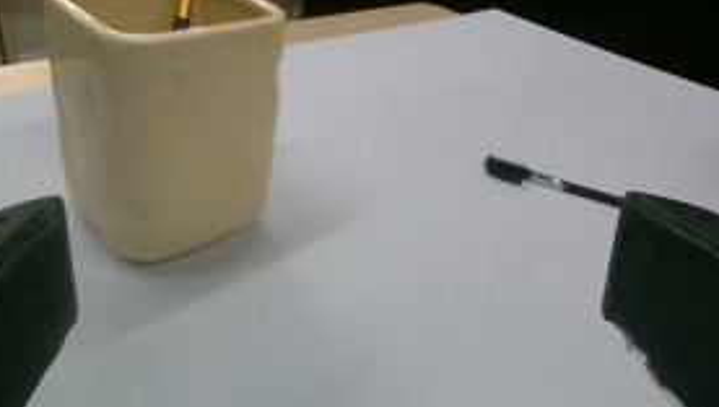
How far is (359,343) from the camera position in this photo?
0.784 feet

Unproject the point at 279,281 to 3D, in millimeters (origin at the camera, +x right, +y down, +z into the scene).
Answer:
(-38, 36, 259)

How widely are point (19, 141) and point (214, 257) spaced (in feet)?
0.506

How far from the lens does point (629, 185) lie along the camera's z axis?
15.40 inches

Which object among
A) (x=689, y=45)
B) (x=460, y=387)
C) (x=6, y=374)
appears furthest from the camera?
(x=689, y=45)

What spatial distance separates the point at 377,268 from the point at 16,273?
220mm

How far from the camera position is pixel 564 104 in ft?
1.589

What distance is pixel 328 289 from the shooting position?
10.30 inches

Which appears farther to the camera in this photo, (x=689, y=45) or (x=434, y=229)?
(x=689, y=45)

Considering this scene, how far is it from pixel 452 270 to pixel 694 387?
0.211 metres

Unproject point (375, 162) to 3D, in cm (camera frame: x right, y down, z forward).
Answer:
(0.9, -2.7, 36.1)

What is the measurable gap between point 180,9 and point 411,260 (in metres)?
0.166

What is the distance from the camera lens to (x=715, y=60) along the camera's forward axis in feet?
3.302

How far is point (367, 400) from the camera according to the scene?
0.714ft

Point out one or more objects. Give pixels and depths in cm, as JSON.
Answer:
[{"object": "cup", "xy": [164, 112], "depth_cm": 20.2}, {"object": "black brush", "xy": [543, 180], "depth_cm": 37.6}]

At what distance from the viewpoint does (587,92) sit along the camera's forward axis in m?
0.517

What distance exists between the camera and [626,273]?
8.7 cm
